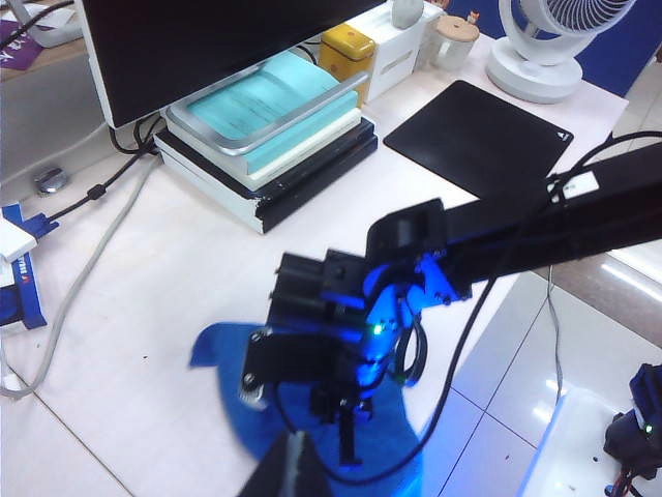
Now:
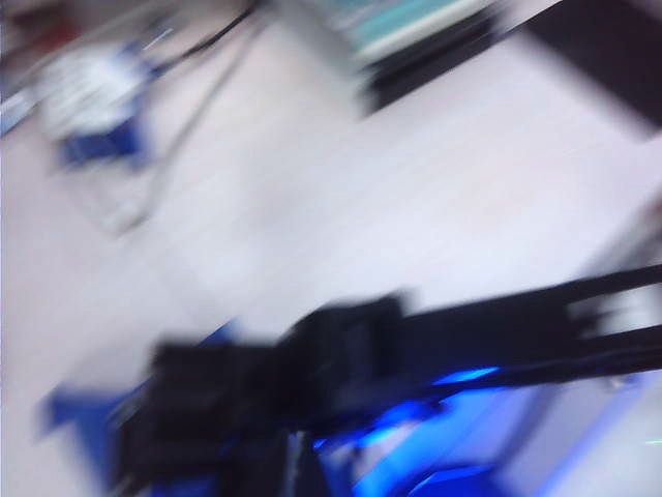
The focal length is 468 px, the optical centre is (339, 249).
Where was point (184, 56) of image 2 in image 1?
[73, 208]
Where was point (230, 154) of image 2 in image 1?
[128, 296]
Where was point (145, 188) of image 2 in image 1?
[39, 348]
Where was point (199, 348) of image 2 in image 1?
moved
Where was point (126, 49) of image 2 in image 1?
[11, 210]
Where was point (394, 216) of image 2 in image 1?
hidden
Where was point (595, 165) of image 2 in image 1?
hidden
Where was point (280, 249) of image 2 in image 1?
[191, 383]
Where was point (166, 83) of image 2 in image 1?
[55, 236]
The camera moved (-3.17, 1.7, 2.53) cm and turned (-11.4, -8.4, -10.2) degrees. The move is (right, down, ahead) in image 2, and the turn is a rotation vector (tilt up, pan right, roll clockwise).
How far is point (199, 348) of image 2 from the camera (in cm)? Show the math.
Same point in image 1: it moved, so can't triangulate
Depth ~ 24.5 cm
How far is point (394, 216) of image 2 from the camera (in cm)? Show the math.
Same point in image 1: hidden, so can't triangulate
Depth ~ 55.8 cm
